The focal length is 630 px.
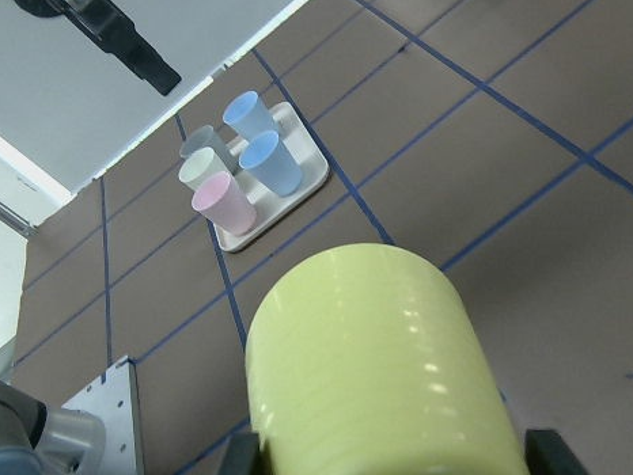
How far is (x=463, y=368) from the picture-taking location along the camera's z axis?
14.4 centimetres

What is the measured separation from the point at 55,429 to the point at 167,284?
302 millimetres

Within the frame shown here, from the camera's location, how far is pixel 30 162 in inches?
102.66

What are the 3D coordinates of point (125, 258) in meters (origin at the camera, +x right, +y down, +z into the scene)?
(-0.362, 0.040, 1.218)

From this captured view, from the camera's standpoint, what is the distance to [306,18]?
4.672ft

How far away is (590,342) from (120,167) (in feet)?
3.999

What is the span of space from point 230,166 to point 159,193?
0.217m

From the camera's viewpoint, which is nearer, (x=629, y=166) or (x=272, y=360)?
(x=272, y=360)

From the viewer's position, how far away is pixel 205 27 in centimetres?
247.3

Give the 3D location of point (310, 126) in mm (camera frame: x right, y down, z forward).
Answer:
(-11, -196, 1117)

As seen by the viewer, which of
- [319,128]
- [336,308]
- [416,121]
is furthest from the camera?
[319,128]

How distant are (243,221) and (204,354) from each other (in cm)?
22.4

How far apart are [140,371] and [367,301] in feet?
2.865

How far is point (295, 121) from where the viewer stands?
1151 mm

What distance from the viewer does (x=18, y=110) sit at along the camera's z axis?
247.6cm

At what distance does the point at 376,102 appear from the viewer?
1036mm

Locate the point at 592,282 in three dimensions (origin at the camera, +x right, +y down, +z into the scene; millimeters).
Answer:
(270, 45, 606)

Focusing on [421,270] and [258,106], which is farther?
[258,106]

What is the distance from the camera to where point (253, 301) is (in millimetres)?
906

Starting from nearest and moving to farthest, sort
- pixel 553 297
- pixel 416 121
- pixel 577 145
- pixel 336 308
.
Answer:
pixel 336 308 < pixel 553 297 < pixel 577 145 < pixel 416 121

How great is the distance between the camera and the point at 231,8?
96.52 inches

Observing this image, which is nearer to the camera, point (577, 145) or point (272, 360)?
point (272, 360)

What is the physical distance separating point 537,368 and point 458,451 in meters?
0.509
